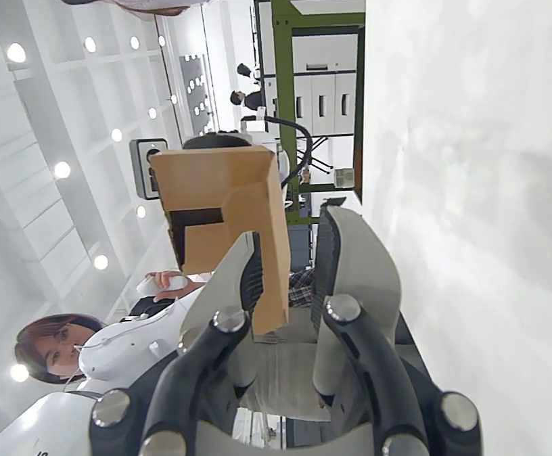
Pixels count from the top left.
**Question:** Which is closer to where the photo was taken from, pixel column 104, row 60 or pixel column 225, row 383? Use a full sentence.
**Answer:** Of pixel column 104, row 60 and pixel column 225, row 383, the camera is closer to pixel column 225, row 383.

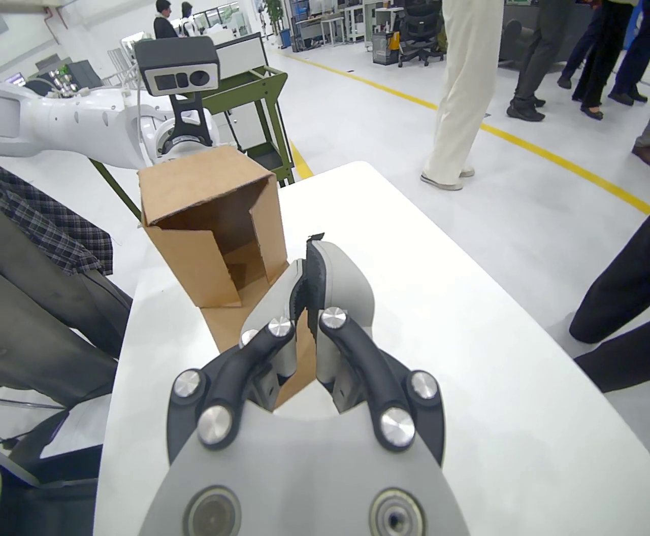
**Question:** Which is closer to where the photo was taken from, pixel column 185, row 380 or pixel column 294, row 12? Use a full sentence.
**Answer:** Of pixel column 185, row 380 and pixel column 294, row 12, the camera is closer to pixel column 185, row 380.

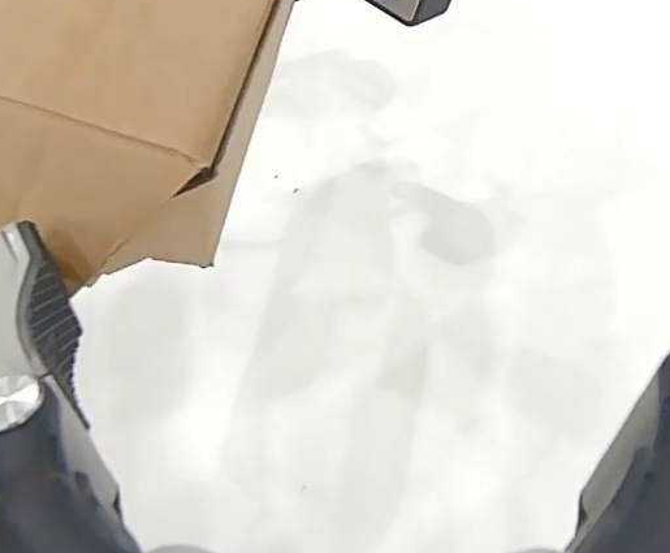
**Question:** Which is closer to where the photo was taken from, the cardboard at column 56, row 83 or the table at column 563, row 111? Use a full sentence.
**Answer:** Of the cardboard at column 56, row 83 and the table at column 563, row 111, the camera is closer to the cardboard.

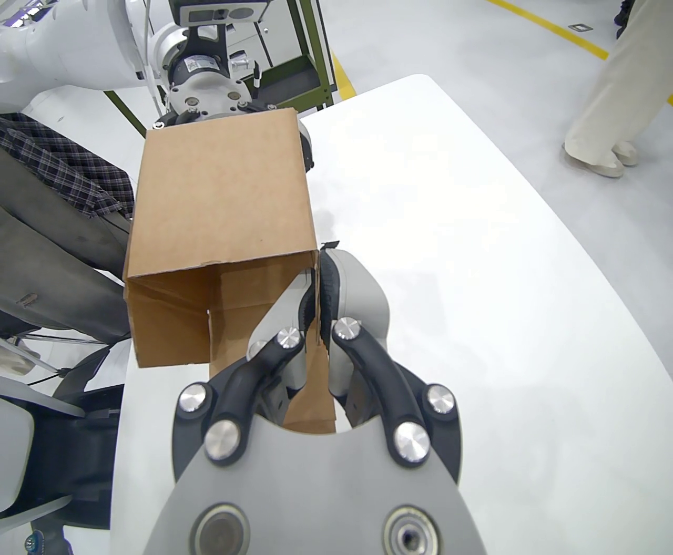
**Question:** Which is closer to where the photo was taken from, the brown cardboard carton at column 221, row 201 or pixel column 153, row 499? Use a full sentence.
**Answer:** Of the brown cardboard carton at column 221, row 201 and pixel column 153, row 499, the camera is closer to the brown cardboard carton at column 221, row 201.

